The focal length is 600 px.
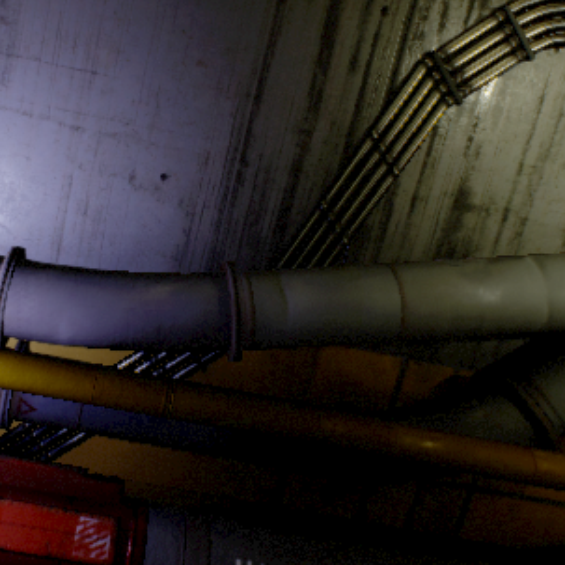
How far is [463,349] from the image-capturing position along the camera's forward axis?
5.48 m

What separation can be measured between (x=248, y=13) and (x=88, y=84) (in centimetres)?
131

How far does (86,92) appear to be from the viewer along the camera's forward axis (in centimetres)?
419

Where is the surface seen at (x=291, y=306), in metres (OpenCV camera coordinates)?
(0.03, 0.13, 3.73)

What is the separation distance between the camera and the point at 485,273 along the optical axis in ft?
13.2

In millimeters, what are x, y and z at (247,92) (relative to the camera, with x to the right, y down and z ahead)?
(-283, -1454, 4468)

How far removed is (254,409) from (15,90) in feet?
9.42

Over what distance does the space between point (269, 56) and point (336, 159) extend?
0.95 m

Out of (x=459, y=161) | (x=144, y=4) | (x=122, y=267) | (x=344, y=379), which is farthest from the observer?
(x=344, y=379)

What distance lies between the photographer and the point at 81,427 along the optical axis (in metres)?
4.20

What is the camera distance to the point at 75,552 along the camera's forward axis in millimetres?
3826

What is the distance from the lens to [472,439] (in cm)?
453

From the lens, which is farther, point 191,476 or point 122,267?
point 191,476

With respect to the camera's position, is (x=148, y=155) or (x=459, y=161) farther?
(x=459, y=161)

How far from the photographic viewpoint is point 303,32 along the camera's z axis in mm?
4441

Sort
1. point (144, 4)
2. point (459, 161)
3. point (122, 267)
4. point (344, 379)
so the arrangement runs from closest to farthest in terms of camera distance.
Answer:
point (144, 4)
point (122, 267)
point (459, 161)
point (344, 379)

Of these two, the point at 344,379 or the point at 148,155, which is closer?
the point at 148,155

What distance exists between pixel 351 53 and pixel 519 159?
1590 millimetres

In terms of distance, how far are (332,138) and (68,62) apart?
2.11 metres

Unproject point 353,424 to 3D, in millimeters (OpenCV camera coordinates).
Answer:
(421, 918, 4242)

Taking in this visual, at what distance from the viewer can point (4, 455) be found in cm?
409

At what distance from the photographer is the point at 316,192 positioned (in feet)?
15.8

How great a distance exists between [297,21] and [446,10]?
112 centimetres
